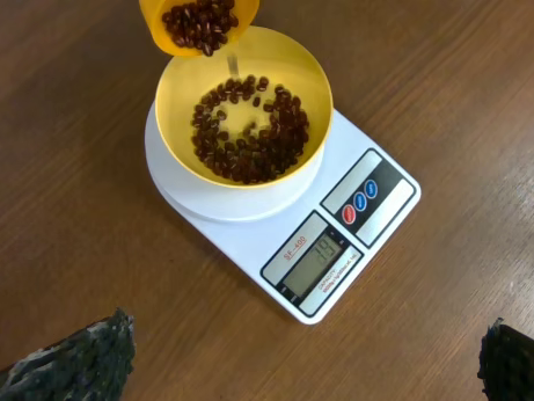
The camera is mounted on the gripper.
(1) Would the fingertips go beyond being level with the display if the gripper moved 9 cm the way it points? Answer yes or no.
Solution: no
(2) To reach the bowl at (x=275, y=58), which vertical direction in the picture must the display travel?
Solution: up
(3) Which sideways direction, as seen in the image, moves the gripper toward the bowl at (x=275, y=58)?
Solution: left
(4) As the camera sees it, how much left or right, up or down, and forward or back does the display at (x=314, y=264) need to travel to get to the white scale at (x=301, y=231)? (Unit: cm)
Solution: left: 1.0 cm, up: 2.7 cm, forward: 0.1 cm
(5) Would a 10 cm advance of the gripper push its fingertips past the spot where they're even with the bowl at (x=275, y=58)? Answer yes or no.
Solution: no
